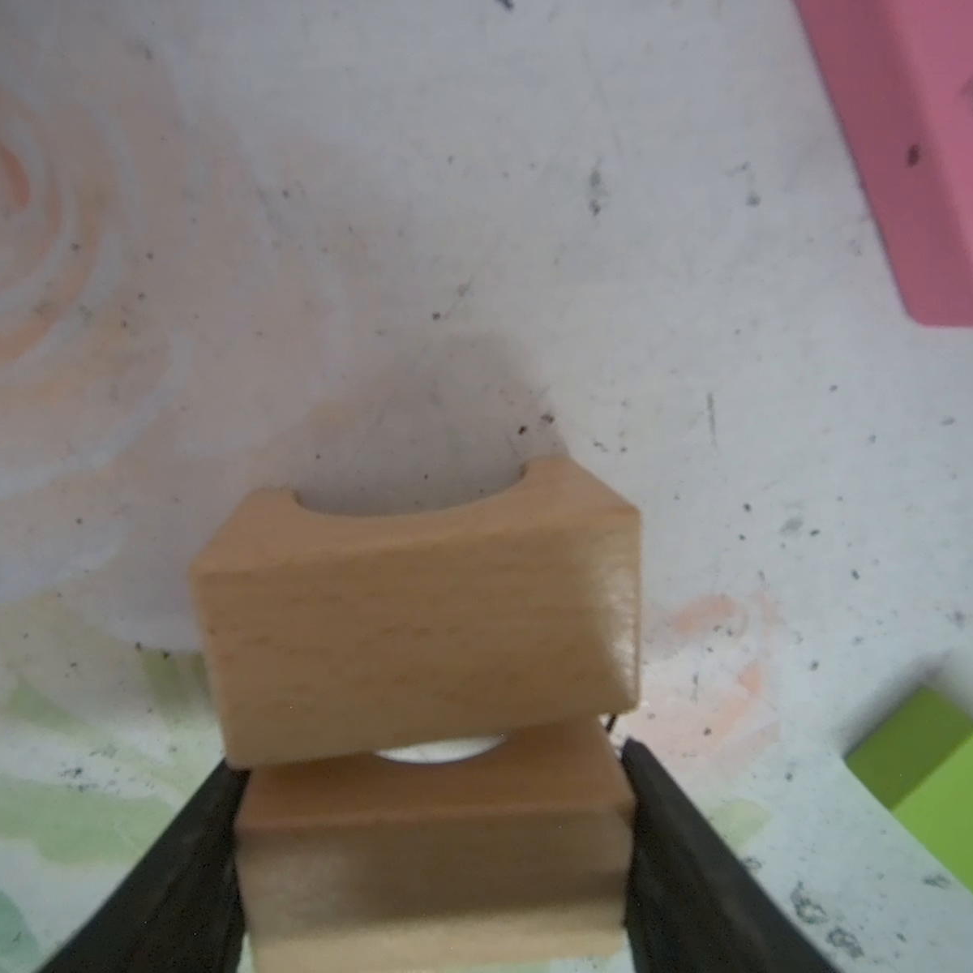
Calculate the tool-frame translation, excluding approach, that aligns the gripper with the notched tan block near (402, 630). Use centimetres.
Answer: Left: 0.4cm, then up: 3.8cm
